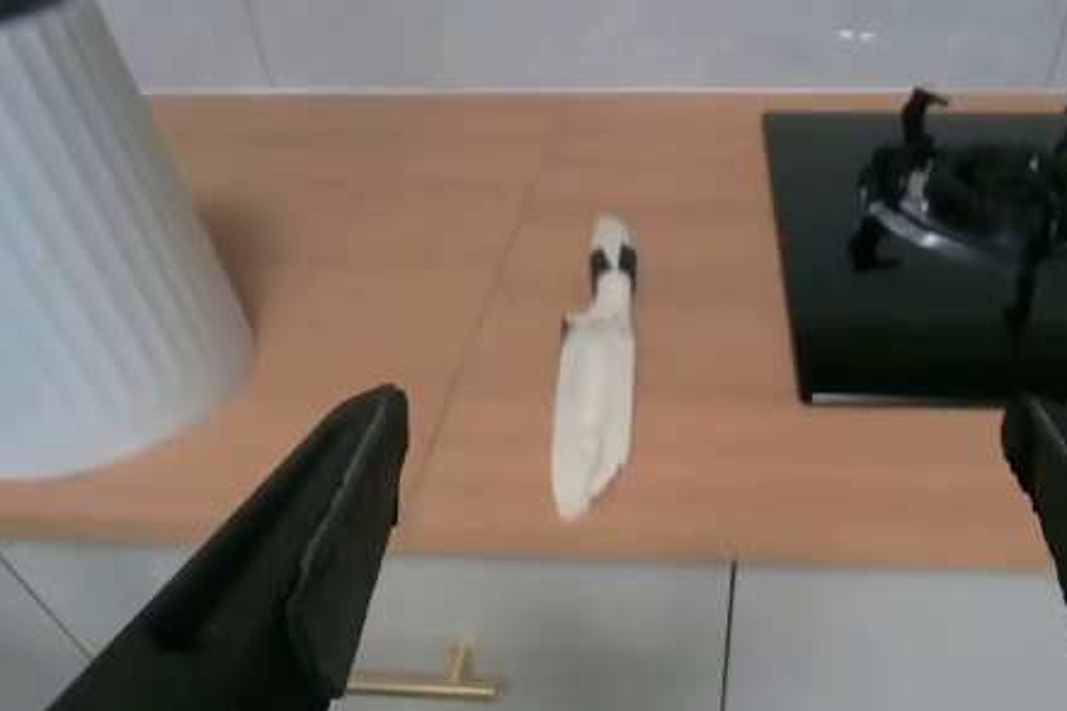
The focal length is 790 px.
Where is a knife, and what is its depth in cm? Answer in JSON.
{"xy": [597, 384], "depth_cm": 40.6}
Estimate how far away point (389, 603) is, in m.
0.425
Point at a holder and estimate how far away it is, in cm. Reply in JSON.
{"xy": [40, 241], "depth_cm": 34.3}
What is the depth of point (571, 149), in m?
0.629
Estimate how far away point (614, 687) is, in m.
0.492
